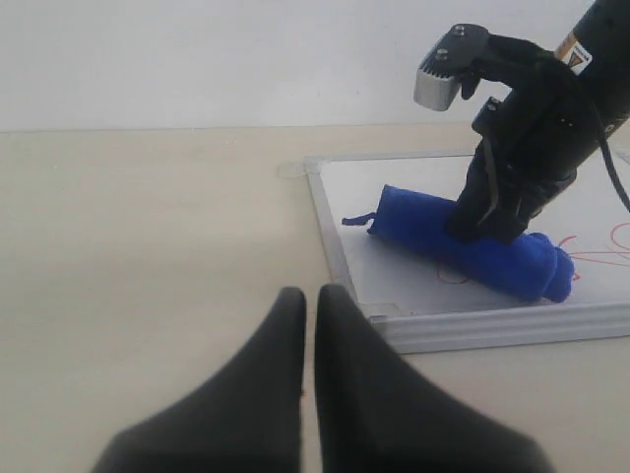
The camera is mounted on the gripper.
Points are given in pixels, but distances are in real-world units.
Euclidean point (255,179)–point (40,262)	23.2 centimetres
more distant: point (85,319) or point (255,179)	point (255,179)
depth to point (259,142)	65.0 centimetres
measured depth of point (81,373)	33.7 centimetres
